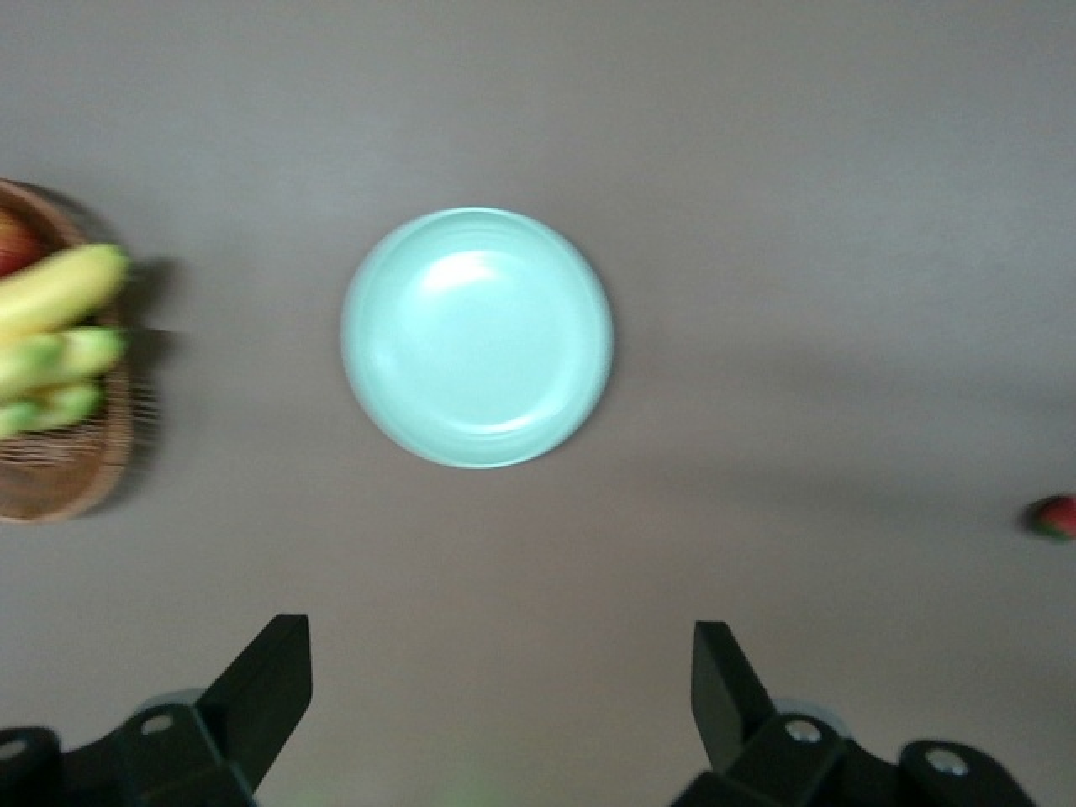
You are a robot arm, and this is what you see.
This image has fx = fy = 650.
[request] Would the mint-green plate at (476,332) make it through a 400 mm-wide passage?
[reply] yes
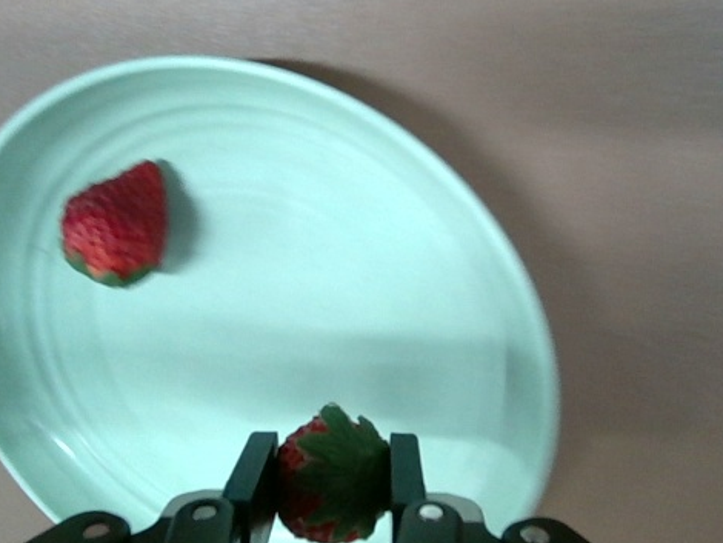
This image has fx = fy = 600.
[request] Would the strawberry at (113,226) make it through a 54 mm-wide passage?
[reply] yes
